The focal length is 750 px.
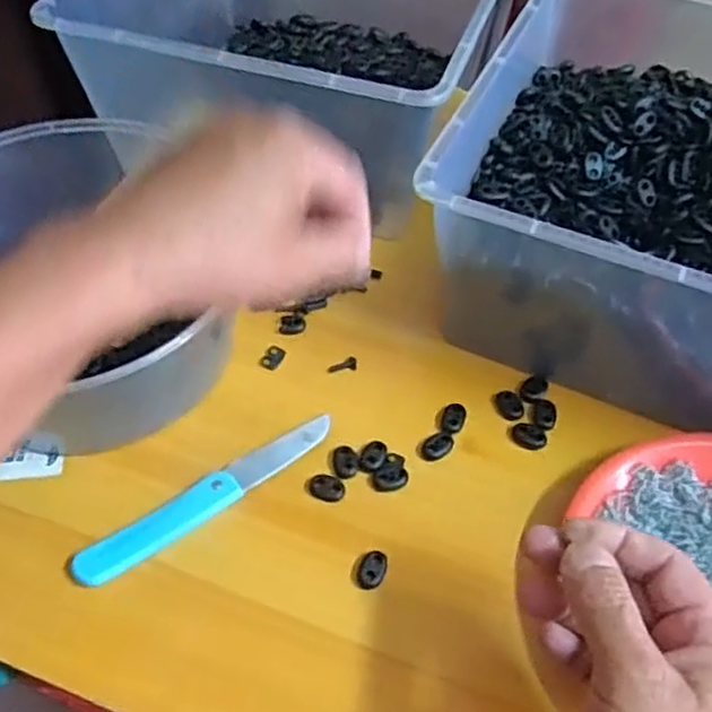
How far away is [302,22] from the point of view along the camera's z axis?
74.3 cm

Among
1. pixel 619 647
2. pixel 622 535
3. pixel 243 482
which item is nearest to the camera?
pixel 619 647

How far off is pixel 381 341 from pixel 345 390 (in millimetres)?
49

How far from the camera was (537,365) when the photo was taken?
50.4cm

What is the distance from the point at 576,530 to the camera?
0.323 meters

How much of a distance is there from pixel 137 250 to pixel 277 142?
73 mm

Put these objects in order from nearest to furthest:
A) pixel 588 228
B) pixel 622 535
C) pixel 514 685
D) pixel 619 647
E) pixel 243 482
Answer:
pixel 619 647
pixel 622 535
pixel 514 685
pixel 243 482
pixel 588 228

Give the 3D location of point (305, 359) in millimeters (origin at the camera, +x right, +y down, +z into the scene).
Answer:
(-34, 3, 514)

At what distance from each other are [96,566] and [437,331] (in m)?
0.266

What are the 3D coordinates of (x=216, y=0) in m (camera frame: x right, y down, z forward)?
(-0.135, -0.344, 0.730)

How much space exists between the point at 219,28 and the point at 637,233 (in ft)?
1.541

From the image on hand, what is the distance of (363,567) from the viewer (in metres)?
0.421

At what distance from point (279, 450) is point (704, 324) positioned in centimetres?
25.9

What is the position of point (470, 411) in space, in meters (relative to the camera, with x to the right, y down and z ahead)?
(0.075, 0.036, 0.490)

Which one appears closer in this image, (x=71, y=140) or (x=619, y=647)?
(x=619, y=647)

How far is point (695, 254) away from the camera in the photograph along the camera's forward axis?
49.3 cm

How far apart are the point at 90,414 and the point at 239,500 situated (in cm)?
10.4

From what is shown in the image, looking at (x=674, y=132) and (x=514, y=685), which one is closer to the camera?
(x=514, y=685)

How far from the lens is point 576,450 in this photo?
48.7 cm

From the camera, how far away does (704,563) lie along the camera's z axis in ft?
1.374

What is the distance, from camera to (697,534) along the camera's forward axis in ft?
1.399

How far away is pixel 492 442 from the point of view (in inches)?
18.79

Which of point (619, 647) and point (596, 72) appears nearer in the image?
point (619, 647)
